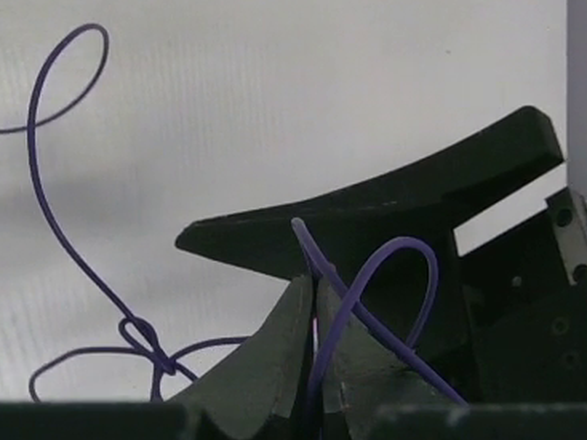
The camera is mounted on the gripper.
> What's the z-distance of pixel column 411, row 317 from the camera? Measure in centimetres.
21.5 cm from the camera.
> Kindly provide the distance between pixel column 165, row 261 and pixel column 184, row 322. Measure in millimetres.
Approximately 37 mm.
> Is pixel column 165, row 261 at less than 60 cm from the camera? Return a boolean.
True
